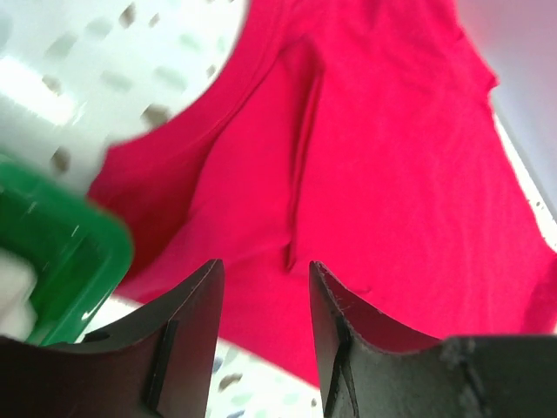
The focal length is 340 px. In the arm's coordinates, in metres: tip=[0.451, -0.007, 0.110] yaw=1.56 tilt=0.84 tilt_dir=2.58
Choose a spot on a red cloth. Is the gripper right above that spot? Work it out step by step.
Red cloth: at (341, 145)
Going straight down, the gripper lands at: (198, 228)
Error right in the picture ~ 0.123 m
Error up in the picture ~ 0.057 m
Picture right, in the arm's axes = (cos(yaw), sin(yaw)) = (cos(1.56), sin(1.56)) = (0.011, 1.000)
Picture up, in the arm's axes = (-sin(yaw), cos(yaw)) = (-1.000, 0.011)
Move = error right * picture right + error up * picture up = 0.123 * (0.011, 1.000) + 0.057 * (-1.000, 0.011) = (-0.056, 0.124) m
Goal = tip + move = (0.451, -0.007) + (-0.056, 0.124) = (0.395, 0.117) m
Length of the move = sqrt((-0.056)**2 + 0.124**2) = 0.136 m
Lined up (within 0.02 m)? 0.136 >= 0.02, so no
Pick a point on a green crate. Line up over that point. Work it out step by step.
Green crate: at (76, 246)
Going straight down, the gripper lands at: (198, 228)
Error right in the picture ~ -0.072 m
Error up in the picture ~ 0.000 m
Picture right, in the arm's axes = (cos(yaw), sin(yaw)) = (cos(1.56), sin(1.56)) = (0.011, 1.000)
Picture up, in the arm's axes = (-sin(yaw), cos(yaw)) = (-1.000, 0.011)
Move = error right * picture right + error up * picture up = -0.072 * (0.011, 1.000) + 0.000 * (-1.000, 0.011) = (-0.001, -0.072) m
Goal = tip + move = (0.451, -0.007) + (-0.001, -0.072) = (0.450, -0.079) m
Length of the move = sqrt((-0.001)**2 + (-0.072)**2) = 0.072 m
Lined up already (within 0.02 m)? 0.072 >= 0.02, so no
